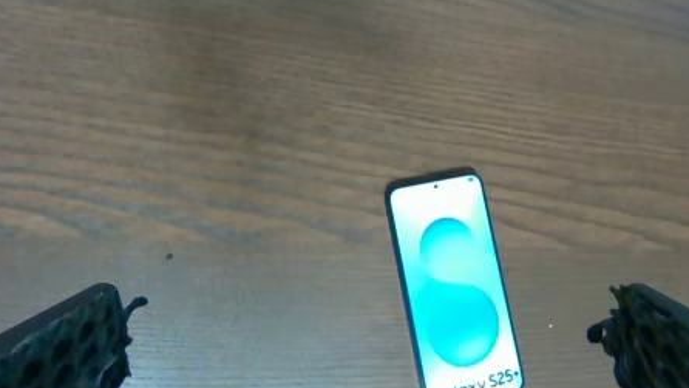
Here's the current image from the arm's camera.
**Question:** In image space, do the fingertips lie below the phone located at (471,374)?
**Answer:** no

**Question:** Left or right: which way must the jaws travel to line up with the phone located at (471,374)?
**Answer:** right

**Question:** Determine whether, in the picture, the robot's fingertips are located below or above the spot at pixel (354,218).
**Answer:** below

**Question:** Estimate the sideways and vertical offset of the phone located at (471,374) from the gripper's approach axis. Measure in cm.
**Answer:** right: 7.4 cm; down: 22.4 cm

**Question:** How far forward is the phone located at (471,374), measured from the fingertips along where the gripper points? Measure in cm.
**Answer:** 16.5 cm

